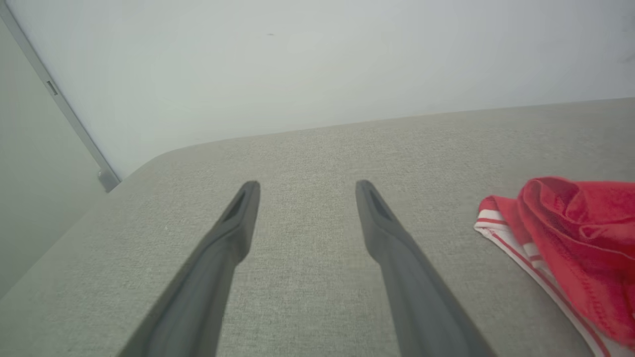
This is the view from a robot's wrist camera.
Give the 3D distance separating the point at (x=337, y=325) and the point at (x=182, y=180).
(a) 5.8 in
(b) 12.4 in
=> b
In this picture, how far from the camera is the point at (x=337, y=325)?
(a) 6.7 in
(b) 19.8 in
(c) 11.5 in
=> a
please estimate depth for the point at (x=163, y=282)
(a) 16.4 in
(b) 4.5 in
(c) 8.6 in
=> c
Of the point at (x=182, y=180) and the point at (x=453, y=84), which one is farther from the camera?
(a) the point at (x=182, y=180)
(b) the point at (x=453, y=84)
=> b
